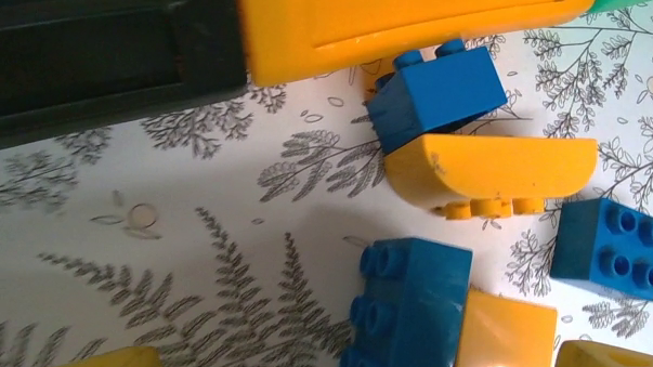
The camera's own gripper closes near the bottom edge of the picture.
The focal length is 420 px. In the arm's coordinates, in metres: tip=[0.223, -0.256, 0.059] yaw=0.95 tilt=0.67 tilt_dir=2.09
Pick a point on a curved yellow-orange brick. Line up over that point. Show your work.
Curved yellow-orange brick: pixel (493, 169)
Where the gripper would land: (314, 335)
Error right in the picture ≈ 0.046 m
Error up in the picture ≈ 0.049 m
Picture right, in the arm's axes = (cos(yaw), sin(yaw)) = (cos(0.95), sin(0.95)) = (0.582, 0.813)
Picture up, in the arm's axes = (-sin(yaw), cos(yaw)) = (-0.813, 0.582)
Move = error right × picture right + error up × picture up = 0.046 × (0.582, 0.813) + 0.049 × (-0.813, 0.582) = (-0.013, 0.066) m
Target = tip + move = (0.223, -0.256) + (-0.013, 0.066) = (0.210, -0.190) m
Length of the move = √((-0.013)² + 0.066²) = 0.067 m
Lined up before moving (within 0.02 m)? 0.067 ≥ 0.02, so no
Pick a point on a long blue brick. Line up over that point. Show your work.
Long blue brick: pixel (406, 349)
Where the gripper would land: (314, 335)
Error right in the picture ≈ 0.018 m
Error up in the picture ≈ -0.001 m
Picture right, in the arm's axes = (cos(yaw), sin(yaw)) = (cos(0.95), sin(0.95)) = (0.582, 0.813)
Picture up, in the arm's axes = (-sin(yaw), cos(yaw)) = (-0.813, 0.582)
Move = error right × picture right + error up × picture up = 0.018 × (0.582, 0.813) + (-0.001) × (-0.813, 0.582) = (0.011, 0.014) m
Target = tip + move = (0.223, -0.256) + (0.011, 0.014) = (0.234, -0.242) m
Length of the move = √(0.011² + 0.014²) = 0.018 m
Lined up before moving (within 0.02 m)? 0.018 < 0.02, so yes
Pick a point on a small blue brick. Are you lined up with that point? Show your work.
Small blue brick: pixel (611, 248)
Where the gripper would land: (314, 335)
Error right in the picture ≈ 0.104 m
Error up in the picture ≈ 0.026 m
Picture right, in the arm's axes = (cos(yaw), sin(yaw)) = (cos(0.95), sin(0.95)) = (0.582, 0.813)
Picture up, in the arm's axes = (-sin(yaw), cos(yaw)) = (-0.813, 0.582)
Move = error right × picture right + error up × picture up = 0.104 × (0.582, 0.813) + 0.026 × (-0.813, 0.582) = (0.039, 0.100) m
Target = tip + move = (0.223, -0.256) + (0.039, 0.100) = (0.262, -0.156) m
Length of the move = √(0.039² + 0.100²) = 0.107 m
Lined up (within 0.02 m)? 0.107 ≥ 0.02, so no
